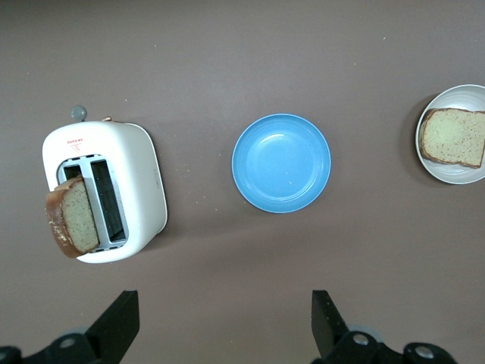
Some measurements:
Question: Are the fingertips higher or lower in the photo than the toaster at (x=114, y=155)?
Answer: lower

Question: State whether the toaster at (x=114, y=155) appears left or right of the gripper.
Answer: left

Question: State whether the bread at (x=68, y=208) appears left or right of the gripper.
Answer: left

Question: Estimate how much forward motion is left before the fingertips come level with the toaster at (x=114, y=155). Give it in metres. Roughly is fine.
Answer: 0.29 metres

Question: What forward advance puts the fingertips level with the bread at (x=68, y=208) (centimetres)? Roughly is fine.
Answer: 24 centimetres

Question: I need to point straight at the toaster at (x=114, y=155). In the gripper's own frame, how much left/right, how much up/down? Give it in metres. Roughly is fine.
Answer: 0.19 metres to the left, 0.08 metres up

